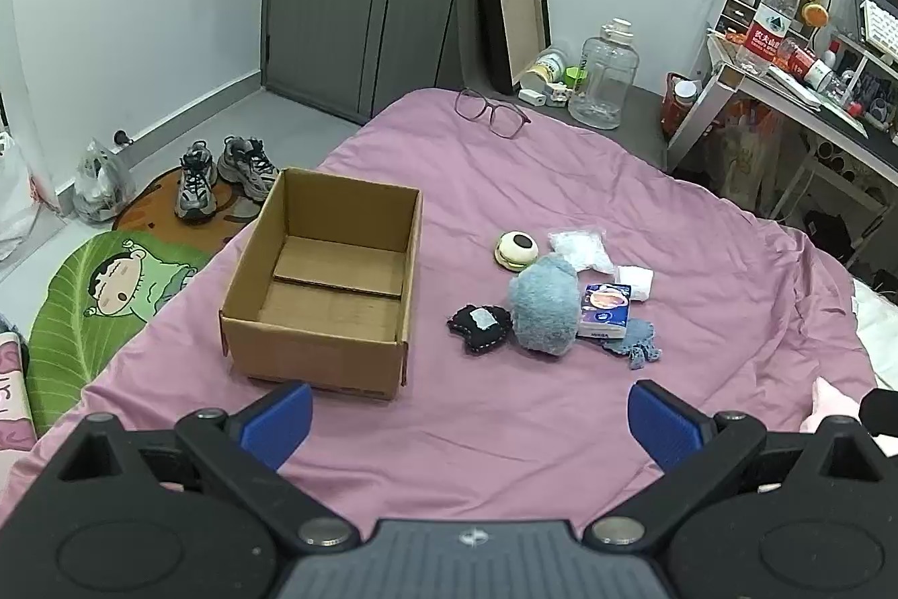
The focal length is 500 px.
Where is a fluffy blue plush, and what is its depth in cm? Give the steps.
Location: (544, 311)
Endpoints: (544, 255), (544, 354)
Size in pixels = 354 - 255 = 99 px
Physical size ≈ 10.4 cm
Depth = focal length × physical size / size in pixels = 500 × 10.4 / 99 = 52.5 cm
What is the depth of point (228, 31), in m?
1.441
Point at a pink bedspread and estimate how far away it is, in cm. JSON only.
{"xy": [544, 443], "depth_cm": 44.5}
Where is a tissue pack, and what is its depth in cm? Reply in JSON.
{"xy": [604, 311], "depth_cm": 53.4}
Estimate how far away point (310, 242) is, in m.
0.565
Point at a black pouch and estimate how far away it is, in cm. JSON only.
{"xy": [481, 328], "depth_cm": 51.7}
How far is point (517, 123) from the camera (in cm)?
83.8
